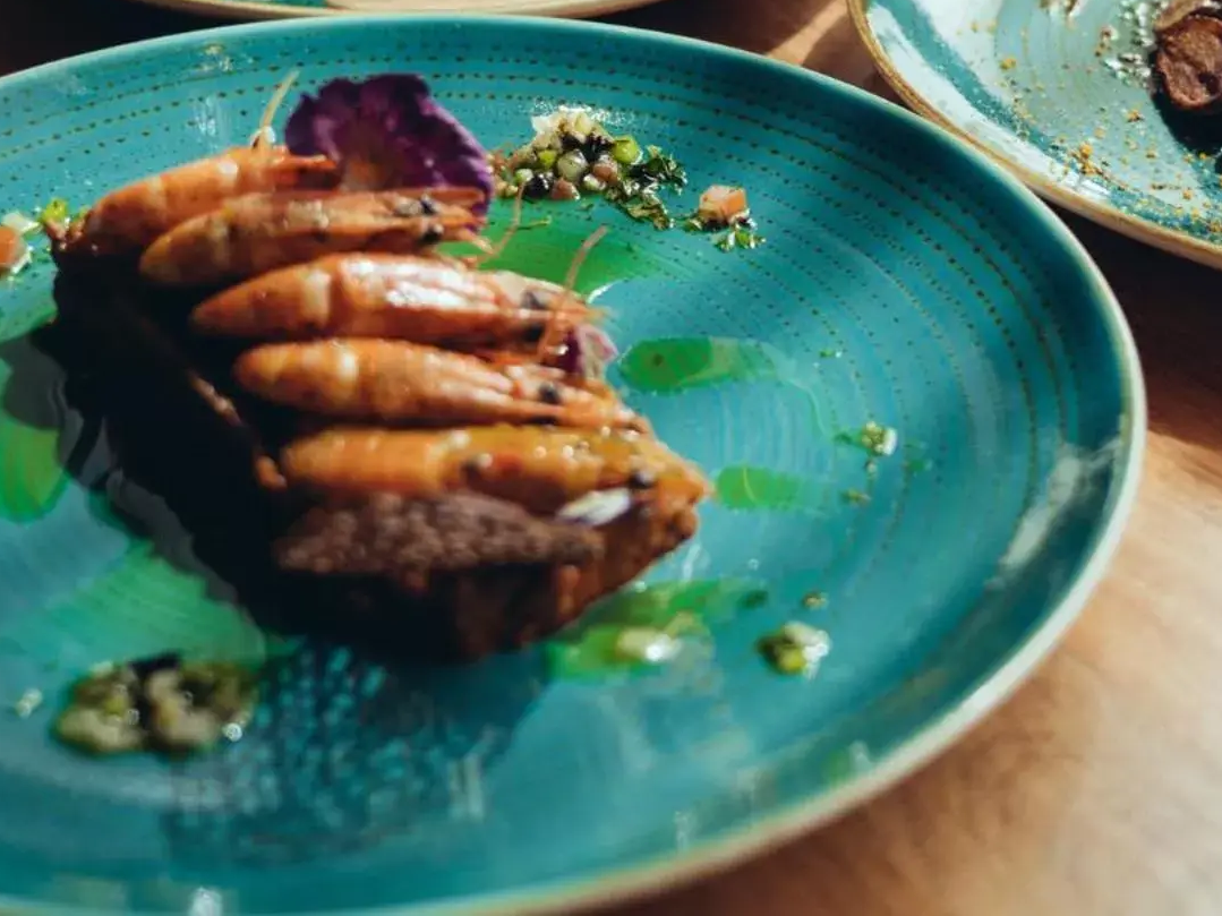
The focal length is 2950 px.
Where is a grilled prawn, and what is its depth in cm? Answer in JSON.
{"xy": [490, 461], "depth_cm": 55.4}
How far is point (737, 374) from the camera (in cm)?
62.1
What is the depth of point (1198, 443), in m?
0.62
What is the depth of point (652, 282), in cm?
64.6
